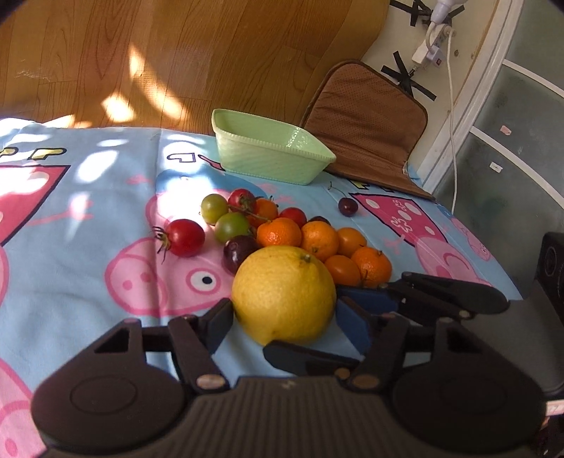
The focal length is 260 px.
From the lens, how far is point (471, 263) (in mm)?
396

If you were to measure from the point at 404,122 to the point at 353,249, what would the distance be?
1.732ft

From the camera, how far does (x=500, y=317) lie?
4.65 inches

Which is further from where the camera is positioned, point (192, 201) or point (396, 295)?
point (192, 201)

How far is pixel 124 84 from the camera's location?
32.3 centimetres

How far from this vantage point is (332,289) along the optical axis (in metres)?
0.152

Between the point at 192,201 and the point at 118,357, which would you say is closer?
the point at 118,357

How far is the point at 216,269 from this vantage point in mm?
190

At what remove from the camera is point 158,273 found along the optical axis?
167 mm

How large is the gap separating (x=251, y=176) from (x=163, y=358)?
25.6 centimetres

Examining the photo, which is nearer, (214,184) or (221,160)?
(214,184)

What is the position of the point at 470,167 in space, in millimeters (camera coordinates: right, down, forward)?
(547, -228, 630)

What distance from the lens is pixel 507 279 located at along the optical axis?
0.435 m

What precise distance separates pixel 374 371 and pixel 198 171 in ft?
0.938

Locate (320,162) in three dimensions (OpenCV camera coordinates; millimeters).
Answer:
(42, -106, 332)

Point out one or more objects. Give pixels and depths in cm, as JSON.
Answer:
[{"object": "brown cushion", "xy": [366, 119], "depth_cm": 54.2}, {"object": "lone cherry", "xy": [347, 205], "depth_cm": 32.6}, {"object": "cartoon-print cloth", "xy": [88, 225], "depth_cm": 16.7}, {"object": "big yellow citrus", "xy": [283, 294], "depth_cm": 13.6}, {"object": "empty green basket", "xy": [270, 155], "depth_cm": 30.7}]

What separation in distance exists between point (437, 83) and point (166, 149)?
0.701 metres

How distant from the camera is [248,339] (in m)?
0.157
